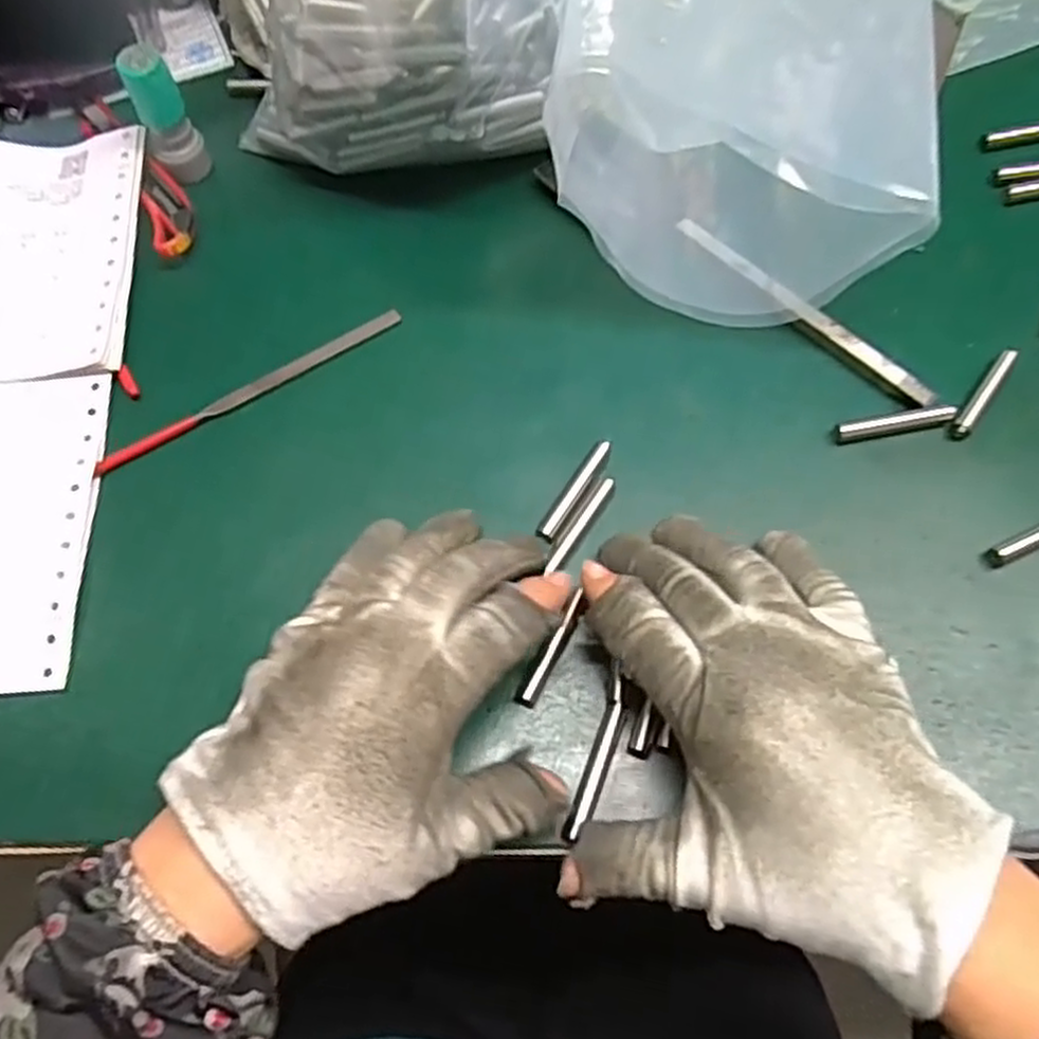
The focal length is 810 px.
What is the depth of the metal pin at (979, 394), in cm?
33.8
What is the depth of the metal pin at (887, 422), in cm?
33.2
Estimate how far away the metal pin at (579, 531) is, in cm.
31.8
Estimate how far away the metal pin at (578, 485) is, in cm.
32.4
